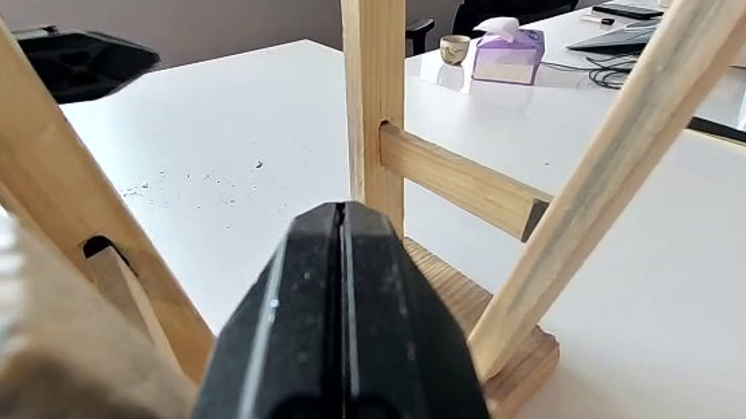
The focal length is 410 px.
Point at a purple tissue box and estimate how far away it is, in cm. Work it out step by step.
Pixel: (502, 61)
Opposite edges: (476, 51), (541, 58)
Size in the image = sqrt((541 - 476)^2 + (58 - 51)^2) = 65 px
True size: about 10.3 cm
Depth = focal length * true size / size in the image = 410 * 10.3 / 65 = 65.0 cm
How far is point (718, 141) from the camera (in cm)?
49.3
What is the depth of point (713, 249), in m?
0.341
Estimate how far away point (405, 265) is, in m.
0.075
